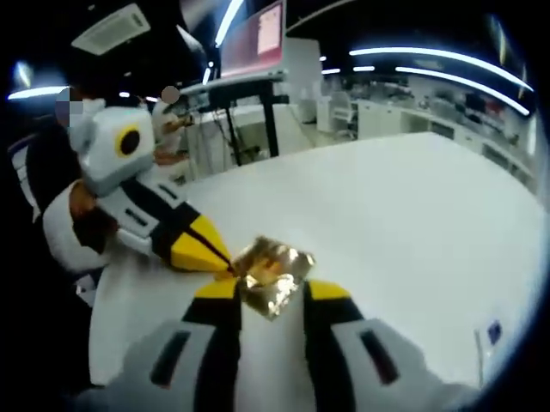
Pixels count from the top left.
The surface at (x=416, y=185) lies at roughly 0.221 m from the camera.
Relative to the camera, the surface at (x=261, y=215) is deeper than the surface at (x=217, y=263) by 0.069 m.
distance from the surface at (x=359, y=95) to the surface at (x=416, y=185) is roughly 4.668 m
Of the surface at (x=329, y=299) and the surface at (x=273, y=206), the lower depth value goes to the surface at (x=329, y=299).
Seen from the camera, the surface at (x=257, y=132) lies at a depth of 1.734 m.
A straight line from the surface at (x=329, y=299) to the surface at (x=273, y=206) would be 0.153 m long.
Relative to the camera, the surface at (x=359, y=95) sits at a depth of 3.530 m.
